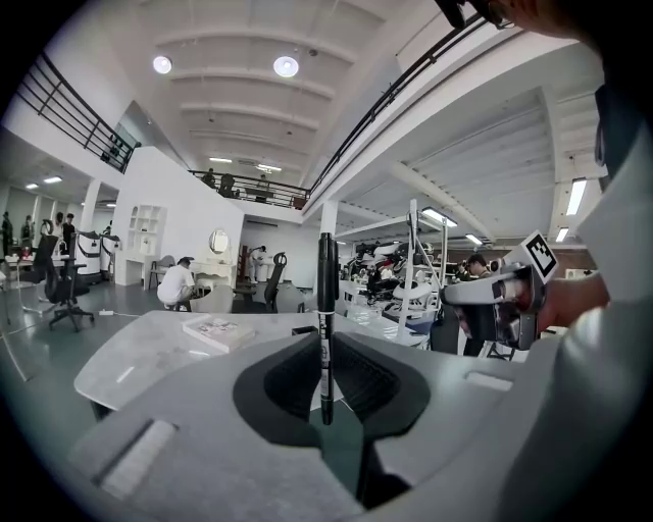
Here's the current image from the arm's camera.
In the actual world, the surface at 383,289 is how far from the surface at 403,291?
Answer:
1.2 feet
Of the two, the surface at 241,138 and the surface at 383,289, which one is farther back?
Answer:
the surface at 241,138
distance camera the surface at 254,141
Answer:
19.2 feet
